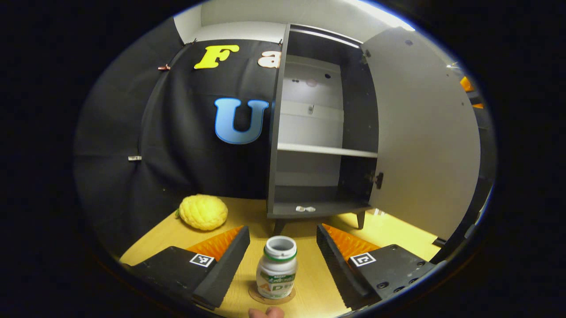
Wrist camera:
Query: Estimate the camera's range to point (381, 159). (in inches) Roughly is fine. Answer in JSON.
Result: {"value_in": 15}
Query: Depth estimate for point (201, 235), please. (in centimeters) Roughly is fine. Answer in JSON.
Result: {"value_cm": 38}
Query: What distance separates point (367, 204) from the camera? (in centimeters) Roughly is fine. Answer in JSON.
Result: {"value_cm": 43}
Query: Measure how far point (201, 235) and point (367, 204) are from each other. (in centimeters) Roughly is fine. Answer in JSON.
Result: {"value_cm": 61}
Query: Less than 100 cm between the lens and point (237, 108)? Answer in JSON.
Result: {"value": true}
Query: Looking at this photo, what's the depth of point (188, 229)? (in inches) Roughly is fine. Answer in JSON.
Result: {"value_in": 15}
